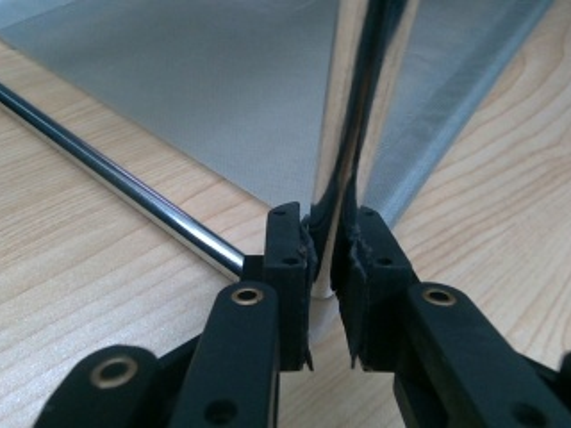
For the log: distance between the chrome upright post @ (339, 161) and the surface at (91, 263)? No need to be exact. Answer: 10 cm
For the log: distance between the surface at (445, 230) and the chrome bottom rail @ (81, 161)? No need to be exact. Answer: 15 cm
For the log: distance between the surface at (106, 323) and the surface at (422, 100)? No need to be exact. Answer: 18 cm
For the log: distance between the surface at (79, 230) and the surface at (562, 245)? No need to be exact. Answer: 18 cm
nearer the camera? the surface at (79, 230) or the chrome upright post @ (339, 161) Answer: the chrome upright post @ (339, 161)
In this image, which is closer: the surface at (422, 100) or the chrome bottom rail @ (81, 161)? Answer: the chrome bottom rail @ (81, 161)
